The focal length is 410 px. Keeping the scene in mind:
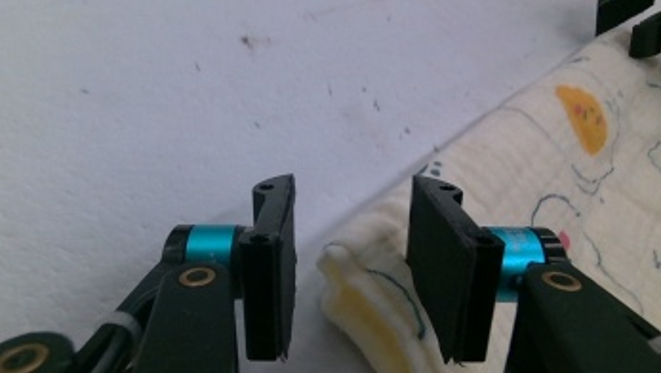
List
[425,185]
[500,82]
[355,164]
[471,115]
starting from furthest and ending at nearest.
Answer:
[500,82], [471,115], [355,164], [425,185]

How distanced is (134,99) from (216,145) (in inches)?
1.19

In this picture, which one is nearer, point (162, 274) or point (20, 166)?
point (162, 274)

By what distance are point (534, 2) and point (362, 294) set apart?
301 millimetres

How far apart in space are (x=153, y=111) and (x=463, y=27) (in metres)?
0.188

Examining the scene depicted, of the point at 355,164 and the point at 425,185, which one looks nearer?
the point at 425,185

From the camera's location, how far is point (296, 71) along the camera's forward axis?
6.63 inches

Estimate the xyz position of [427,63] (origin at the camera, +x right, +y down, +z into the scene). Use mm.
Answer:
(48, -61, 208)

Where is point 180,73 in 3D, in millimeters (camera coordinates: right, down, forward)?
(-54, -40, 145)

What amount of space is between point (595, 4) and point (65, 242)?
417 mm

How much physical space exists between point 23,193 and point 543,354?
0.396ft

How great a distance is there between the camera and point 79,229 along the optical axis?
0.104 meters

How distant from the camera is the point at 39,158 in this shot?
0.109 m

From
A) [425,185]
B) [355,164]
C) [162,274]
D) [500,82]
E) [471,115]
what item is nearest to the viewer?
[162,274]

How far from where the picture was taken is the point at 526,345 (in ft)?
0.226

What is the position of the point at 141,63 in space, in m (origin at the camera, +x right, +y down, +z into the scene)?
(-0.066, -0.043, 0.141)

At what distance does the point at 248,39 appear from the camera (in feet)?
0.552

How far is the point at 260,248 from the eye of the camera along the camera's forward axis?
0.071 m

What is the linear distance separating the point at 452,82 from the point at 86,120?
162 mm

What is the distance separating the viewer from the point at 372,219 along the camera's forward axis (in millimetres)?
110

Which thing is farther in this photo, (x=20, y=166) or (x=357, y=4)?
(x=357, y=4)

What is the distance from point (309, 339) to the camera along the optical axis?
0.364ft

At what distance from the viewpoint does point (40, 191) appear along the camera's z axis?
0.345ft
